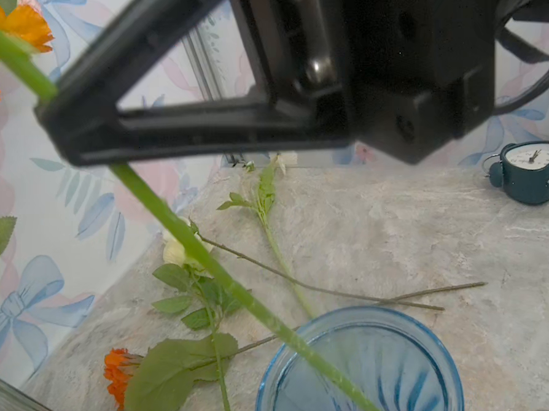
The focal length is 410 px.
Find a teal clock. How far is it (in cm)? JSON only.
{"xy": [525, 170], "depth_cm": 58.1}
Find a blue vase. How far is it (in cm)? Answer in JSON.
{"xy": [415, 380], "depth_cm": 21.9}
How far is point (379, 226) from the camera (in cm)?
62.9
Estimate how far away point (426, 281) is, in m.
0.53
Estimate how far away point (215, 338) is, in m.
0.51
